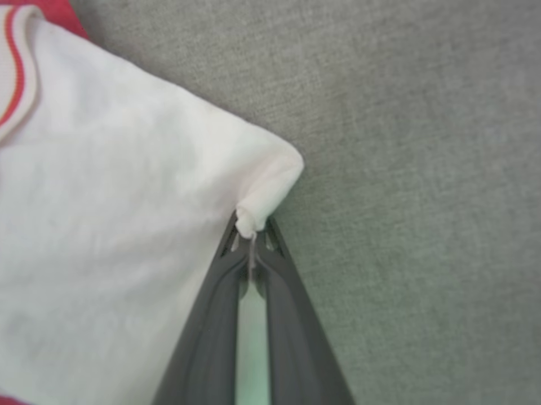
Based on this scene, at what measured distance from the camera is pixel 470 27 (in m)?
0.09

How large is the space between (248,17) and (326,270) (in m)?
0.10

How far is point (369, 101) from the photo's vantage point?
0.314 feet

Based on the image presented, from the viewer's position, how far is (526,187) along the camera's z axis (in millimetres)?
94

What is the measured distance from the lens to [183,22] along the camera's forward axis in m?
0.10

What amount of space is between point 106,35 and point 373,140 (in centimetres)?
11.1

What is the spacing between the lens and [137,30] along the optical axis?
101mm

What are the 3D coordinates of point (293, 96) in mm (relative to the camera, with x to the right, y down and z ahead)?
(8, -38, 99)

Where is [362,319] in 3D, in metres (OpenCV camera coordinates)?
(0.035, 0.044, 0.107)

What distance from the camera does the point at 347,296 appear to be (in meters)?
0.11

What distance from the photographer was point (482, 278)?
0.327 ft

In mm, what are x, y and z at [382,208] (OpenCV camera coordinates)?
(40, 2, 101)

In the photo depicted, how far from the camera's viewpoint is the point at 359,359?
10.9 centimetres

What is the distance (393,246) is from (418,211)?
0.01m

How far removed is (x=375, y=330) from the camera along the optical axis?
10.7cm

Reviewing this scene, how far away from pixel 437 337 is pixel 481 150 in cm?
6.8

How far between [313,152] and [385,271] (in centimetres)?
5.1

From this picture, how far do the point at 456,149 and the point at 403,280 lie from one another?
4.9cm
